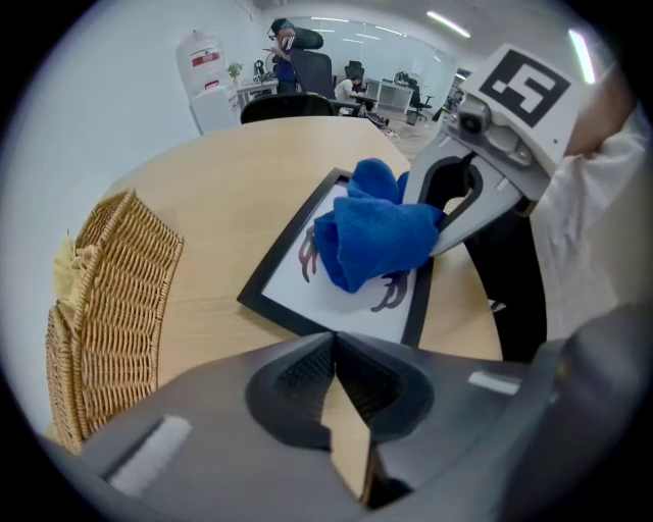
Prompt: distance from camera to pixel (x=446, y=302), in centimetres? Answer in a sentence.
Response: Along the camera's viewing axis, pixel (x=446, y=302) is 13.7 cm out.

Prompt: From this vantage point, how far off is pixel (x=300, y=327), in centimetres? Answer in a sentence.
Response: The z-distance from the camera to pixel (x=300, y=327) is 11.5 cm.

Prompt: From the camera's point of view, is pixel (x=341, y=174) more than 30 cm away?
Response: No

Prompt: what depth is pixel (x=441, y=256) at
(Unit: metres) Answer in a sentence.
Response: Looking through the camera, pixel (x=441, y=256) is about 0.160 m away.

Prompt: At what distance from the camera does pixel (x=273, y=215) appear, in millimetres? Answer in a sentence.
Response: The distance between the lens and pixel (x=273, y=215) is 170 mm.

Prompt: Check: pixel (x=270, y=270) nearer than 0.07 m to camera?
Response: No

